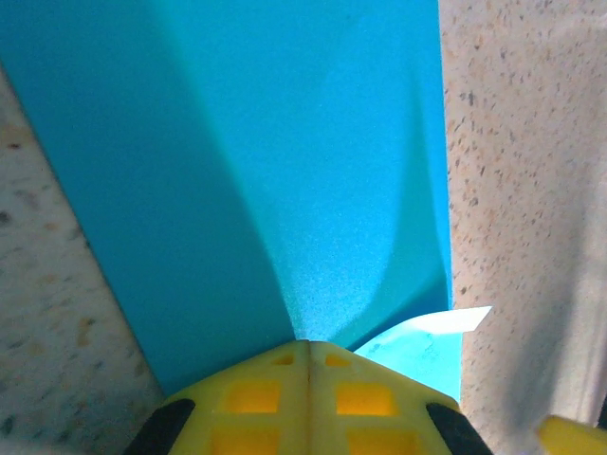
### What's the distance between the paper located at (285, 161) and the spot at (371, 336)?
~0.062 meters

### Checking: how far is the spot at (406, 179) from the spot at (445, 264)?
~0.043 meters

### I'd like the distance from the camera to the spot at (445, 264).
~0.133 meters

### Quick one: depth of the paper located at (285, 161)?
~0.079 meters

### How far back from the lens is the spot at (406, 179)?
~0.108 meters

### I'd like the distance from the camera to the spot at (371, 336).
~0.111 meters

### Tell me whether the spot at (515, 277) is closer to the camera than the spot at (127, 272). Answer yes or no.
no

